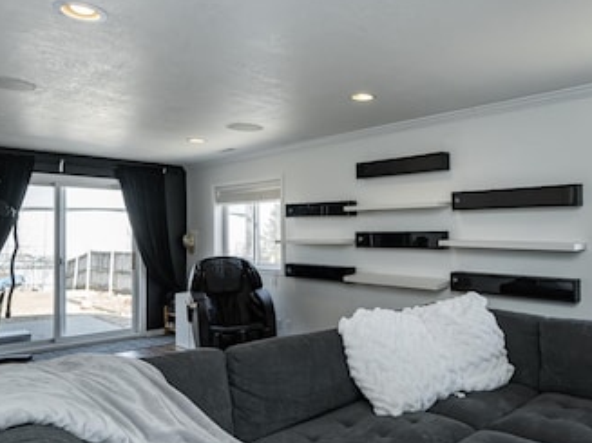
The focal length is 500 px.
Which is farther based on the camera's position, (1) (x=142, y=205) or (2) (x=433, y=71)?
(1) (x=142, y=205)

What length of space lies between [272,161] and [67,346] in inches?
130

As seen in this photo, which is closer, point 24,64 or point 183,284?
point 24,64

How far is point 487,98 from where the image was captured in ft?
10.4

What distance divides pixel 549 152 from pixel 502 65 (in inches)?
32.3

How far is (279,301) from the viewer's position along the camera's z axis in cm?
547

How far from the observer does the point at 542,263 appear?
3.04 metres

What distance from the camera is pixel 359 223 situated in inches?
176

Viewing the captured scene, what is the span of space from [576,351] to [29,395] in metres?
2.28

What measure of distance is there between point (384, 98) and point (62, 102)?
2.15 m

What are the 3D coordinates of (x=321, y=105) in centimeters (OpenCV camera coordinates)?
(21, -81, 354)

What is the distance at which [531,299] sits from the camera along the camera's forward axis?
3.07m

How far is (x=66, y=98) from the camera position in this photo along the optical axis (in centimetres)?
363

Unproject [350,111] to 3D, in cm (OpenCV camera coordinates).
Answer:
(43, -81, 366)

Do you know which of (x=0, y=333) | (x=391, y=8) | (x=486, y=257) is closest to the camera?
(x=391, y=8)

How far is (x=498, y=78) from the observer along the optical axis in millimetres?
2751

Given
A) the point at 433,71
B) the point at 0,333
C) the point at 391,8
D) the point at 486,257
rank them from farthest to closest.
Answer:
1. the point at 0,333
2. the point at 486,257
3. the point at 433,71
4. the point at 391,8

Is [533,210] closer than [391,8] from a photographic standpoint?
No

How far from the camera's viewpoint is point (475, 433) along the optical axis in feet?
6.50

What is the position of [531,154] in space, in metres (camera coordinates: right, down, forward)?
(1.59, -0.45, 3.12)

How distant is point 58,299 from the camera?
21.3 ft

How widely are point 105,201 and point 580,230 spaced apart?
222 inches

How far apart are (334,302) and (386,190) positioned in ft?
4.11
